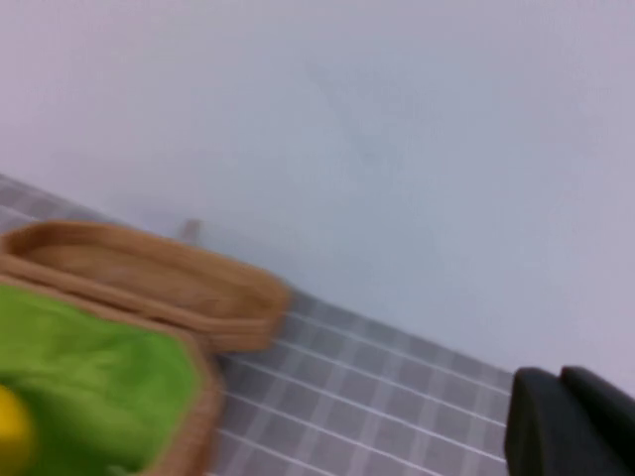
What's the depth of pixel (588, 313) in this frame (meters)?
0.586 m
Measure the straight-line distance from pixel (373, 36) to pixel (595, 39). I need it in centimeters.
16.8 cm
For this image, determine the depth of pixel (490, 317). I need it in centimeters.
62.5 cm
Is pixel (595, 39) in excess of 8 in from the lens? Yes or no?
yes
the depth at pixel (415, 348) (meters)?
0.631 m
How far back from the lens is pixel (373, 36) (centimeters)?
49.9 cm
